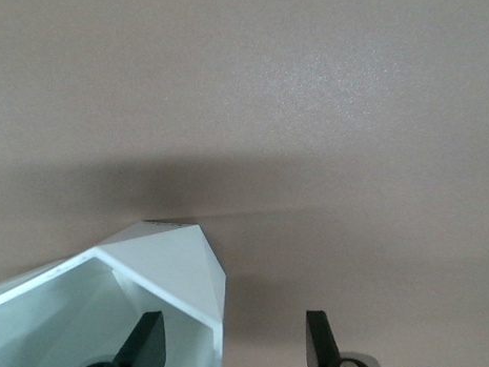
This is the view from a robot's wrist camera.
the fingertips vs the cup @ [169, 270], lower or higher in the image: Lower
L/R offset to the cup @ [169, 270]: Left by 2.3 centimetres
